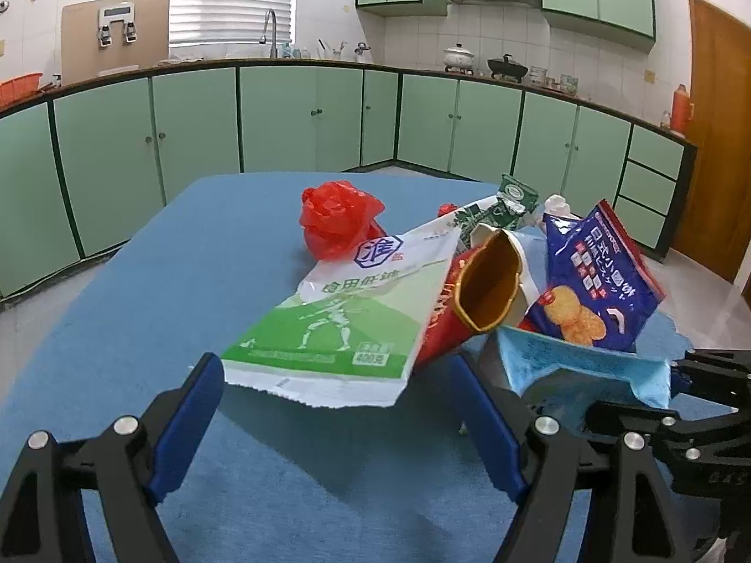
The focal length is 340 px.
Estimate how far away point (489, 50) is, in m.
2.11
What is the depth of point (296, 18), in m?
1.96
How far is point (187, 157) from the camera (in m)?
1.37
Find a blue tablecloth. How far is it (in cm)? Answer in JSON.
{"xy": [236, 262], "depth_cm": 29.1}
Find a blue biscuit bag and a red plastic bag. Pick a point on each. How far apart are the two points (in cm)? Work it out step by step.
Blue biscuit bag: at (595, 279), depth ≈ 17.8 cm
Red plastic bag: at (335, 221), depth ≈ 24.4 cm
Gap in the image plane ≈ 17.5 cm
Depth gap = 24.4 - 17.8 = 6.6 cm
Total distance = √(gap in the image plane² + depth gap²) = √(17.5² + 6.6²) = 18.7 cm
